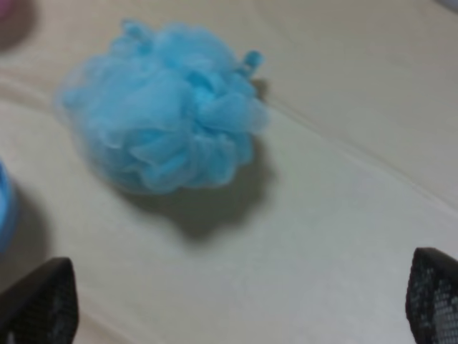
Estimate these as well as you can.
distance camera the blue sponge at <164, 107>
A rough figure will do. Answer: ~0.28 m
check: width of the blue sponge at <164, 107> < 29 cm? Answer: yes
